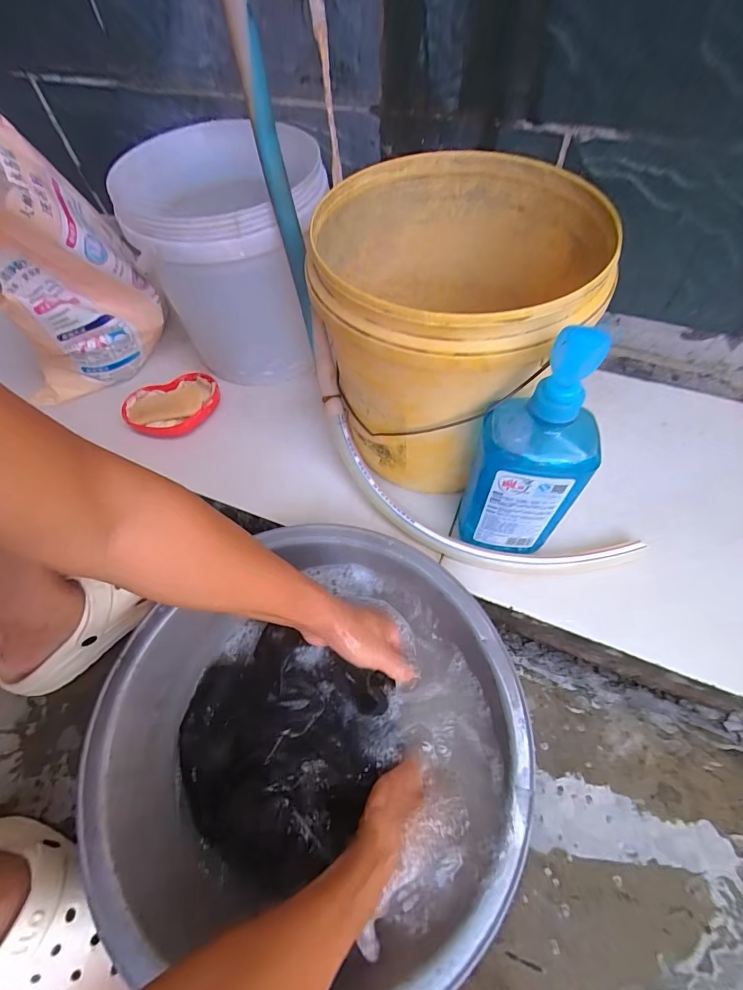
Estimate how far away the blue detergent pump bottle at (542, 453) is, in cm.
36.7
